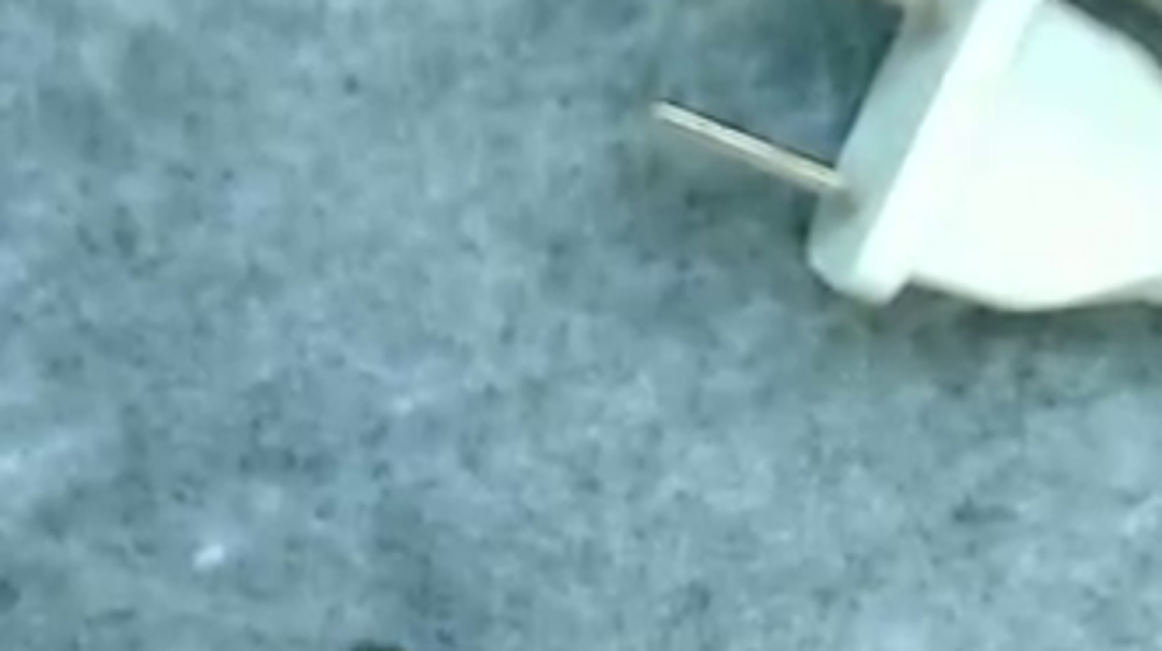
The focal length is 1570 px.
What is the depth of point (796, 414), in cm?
11.6
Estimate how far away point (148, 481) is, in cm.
11.5
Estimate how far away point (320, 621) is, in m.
0.119
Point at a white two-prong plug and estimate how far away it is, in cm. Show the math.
Position in the image: (1023, 166)
Edge pixels: (934, 288), (1133, 44)
Apparent size = √((1133 - 934)² + (288 - 44)²) = 315 px
True size ≈ 1.9 cm
Depth = focal length × true size / apparent size = 1570 × 1.9 / 315 = 9.5 cm
